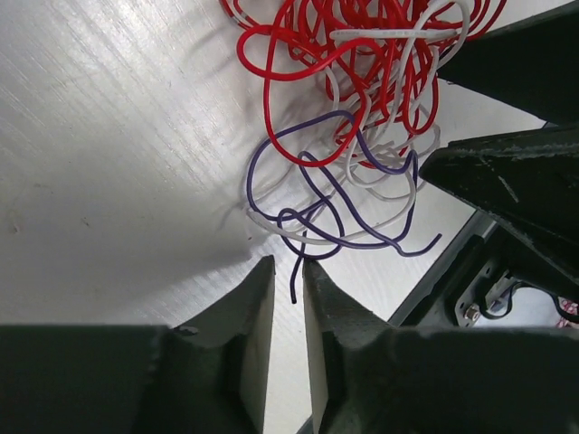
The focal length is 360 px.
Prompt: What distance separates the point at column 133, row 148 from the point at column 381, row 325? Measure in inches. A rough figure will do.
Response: 3

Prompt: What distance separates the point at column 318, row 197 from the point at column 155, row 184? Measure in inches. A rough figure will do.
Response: 3

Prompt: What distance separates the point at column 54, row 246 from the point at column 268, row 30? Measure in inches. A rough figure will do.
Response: 4

